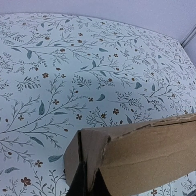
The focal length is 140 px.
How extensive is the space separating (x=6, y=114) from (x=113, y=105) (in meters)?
0.26

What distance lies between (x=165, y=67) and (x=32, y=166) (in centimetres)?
54.0

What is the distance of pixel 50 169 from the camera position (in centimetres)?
23.5

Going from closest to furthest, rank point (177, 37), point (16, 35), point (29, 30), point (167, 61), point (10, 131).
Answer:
point (10, 131)
point (16, 35)
point (29, 30)
point (167, 61)
point (177, 37)

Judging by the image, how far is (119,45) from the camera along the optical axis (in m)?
0.48

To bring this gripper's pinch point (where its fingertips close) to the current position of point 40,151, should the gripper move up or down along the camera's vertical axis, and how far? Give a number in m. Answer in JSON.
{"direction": "down", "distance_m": 0.055}

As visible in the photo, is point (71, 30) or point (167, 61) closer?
point (71, 30)

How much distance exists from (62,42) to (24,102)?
0.754ft

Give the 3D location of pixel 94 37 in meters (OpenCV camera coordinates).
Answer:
(-0.011, -0.212, 0.457)

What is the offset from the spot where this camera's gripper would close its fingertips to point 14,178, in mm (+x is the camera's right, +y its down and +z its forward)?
(-151, 105, 109)

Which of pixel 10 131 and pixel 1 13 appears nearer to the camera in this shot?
pixel 10 131

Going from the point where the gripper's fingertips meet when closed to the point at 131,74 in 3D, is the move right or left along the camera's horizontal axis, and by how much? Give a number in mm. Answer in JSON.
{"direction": "right", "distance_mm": 112}

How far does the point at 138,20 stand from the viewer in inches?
22.50

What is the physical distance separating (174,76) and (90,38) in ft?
1.16

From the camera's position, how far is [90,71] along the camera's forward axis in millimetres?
378

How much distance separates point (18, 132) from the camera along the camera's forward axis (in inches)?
9.76

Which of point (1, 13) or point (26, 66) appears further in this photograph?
point (1, 13)

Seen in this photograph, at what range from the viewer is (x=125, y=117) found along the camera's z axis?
1.120 ft

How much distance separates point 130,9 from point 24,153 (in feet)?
2.11

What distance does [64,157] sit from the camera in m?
0.25

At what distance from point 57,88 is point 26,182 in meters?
0.22

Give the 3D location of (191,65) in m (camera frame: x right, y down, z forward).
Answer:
(0.494, -0.166, 0.606)

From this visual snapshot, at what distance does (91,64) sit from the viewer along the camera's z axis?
39.1cm

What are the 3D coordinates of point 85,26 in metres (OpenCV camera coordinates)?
(-0.044, -0.274, 0.481)

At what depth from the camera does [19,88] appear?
0.29 m

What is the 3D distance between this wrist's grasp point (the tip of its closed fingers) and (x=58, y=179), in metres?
0.18

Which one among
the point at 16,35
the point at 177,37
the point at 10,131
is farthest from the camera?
the point at 177,37
